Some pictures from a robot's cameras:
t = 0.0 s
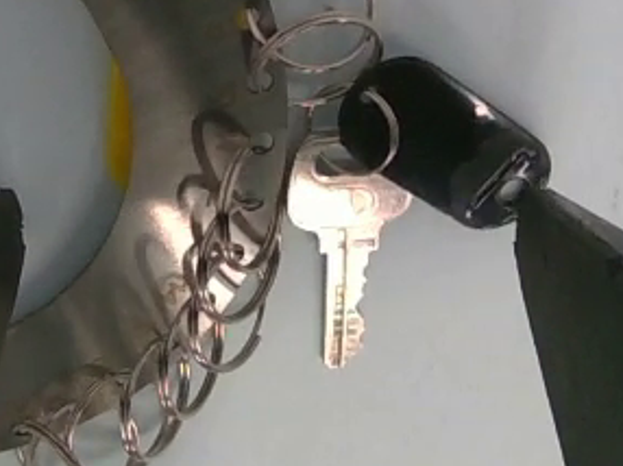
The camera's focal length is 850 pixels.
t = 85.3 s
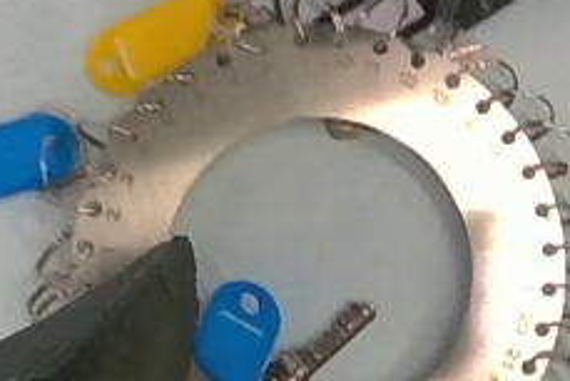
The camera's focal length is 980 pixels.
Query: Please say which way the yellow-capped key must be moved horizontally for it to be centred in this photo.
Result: right
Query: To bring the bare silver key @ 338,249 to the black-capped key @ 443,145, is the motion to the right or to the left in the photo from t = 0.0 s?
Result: right
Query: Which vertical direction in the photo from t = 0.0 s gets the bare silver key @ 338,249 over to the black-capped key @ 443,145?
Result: up
